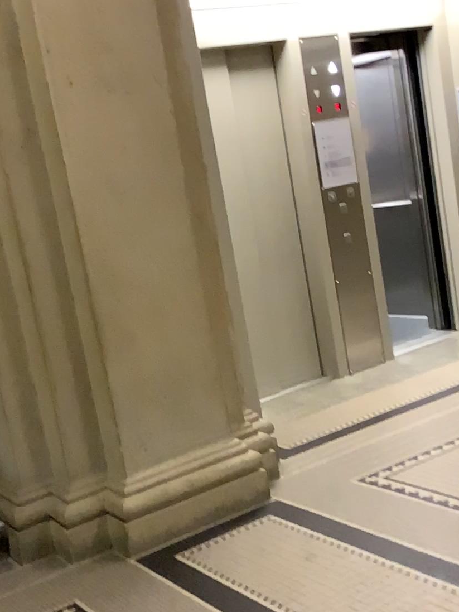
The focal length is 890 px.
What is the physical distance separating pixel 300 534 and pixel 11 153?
191 centimetres

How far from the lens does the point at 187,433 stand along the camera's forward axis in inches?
152

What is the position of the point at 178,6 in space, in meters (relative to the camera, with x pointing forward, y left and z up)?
(3.91, 0.22, 1.31)

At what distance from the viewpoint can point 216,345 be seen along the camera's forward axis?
396 centimetres

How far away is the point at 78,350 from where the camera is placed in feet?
12.1

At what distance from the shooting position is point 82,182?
3527 mm

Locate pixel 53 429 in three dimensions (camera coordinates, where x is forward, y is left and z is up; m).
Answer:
(3.78, 0.76, -0.53)

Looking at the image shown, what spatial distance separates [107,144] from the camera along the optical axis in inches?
141

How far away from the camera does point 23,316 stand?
3.67 meters

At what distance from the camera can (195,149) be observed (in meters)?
3.93

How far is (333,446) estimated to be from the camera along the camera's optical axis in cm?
440

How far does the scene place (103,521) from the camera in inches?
145

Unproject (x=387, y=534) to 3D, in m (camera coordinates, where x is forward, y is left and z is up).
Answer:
(3.35, -0.59, -0.86)
